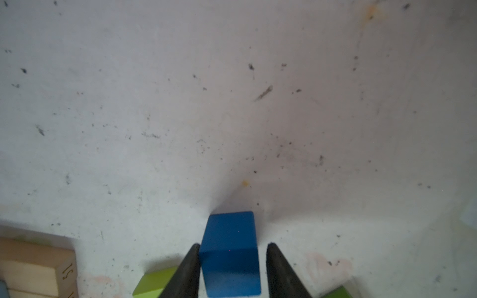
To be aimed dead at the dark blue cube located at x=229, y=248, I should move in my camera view up.
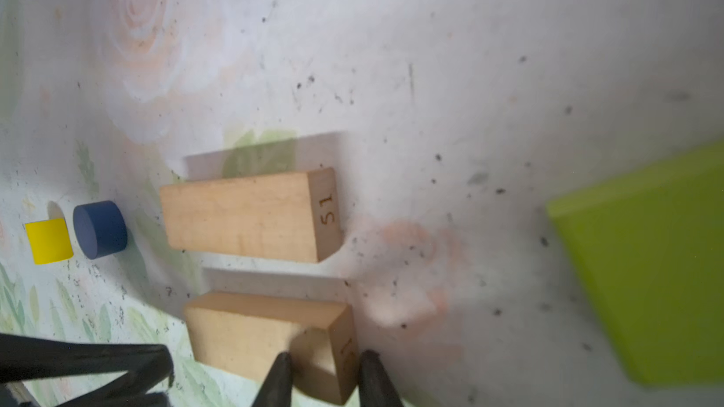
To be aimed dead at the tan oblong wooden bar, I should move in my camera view up.
